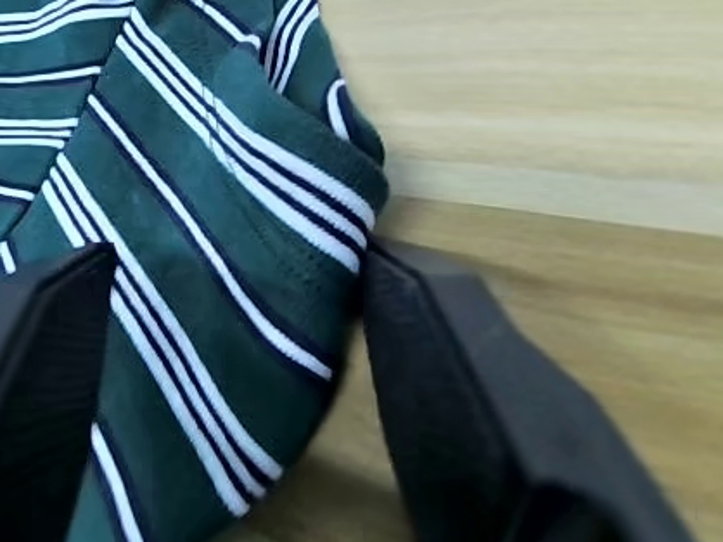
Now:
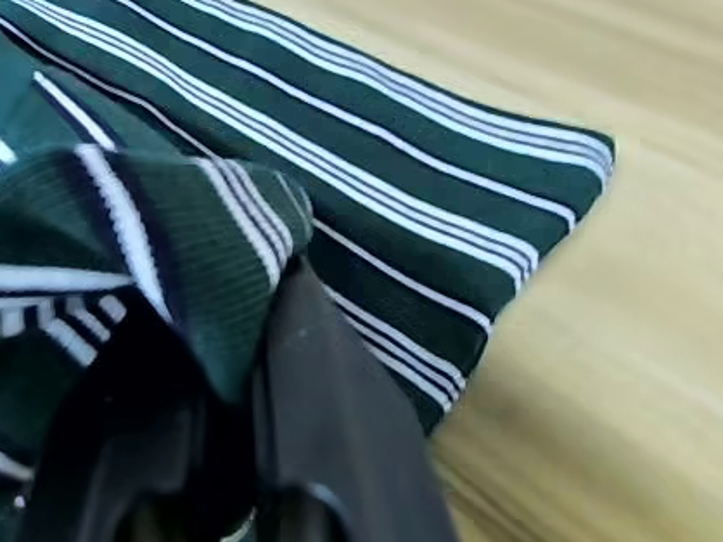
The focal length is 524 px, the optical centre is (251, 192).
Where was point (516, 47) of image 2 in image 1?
out of view
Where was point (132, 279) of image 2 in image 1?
moved
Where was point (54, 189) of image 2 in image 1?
moved
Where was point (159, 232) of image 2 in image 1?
moved
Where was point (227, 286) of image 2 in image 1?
on the gripper
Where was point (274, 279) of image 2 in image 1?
on the gripper
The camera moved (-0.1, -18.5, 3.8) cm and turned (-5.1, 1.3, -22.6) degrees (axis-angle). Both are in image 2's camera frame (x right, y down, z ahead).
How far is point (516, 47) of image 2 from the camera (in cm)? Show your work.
In image 1: out of view, so can't triangulate
Depth by eye ≈ 17.4 cm
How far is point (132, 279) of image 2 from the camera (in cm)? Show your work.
In image 1: it moved, so can't triangulate
Depth by eye ≈ 6.5 cm
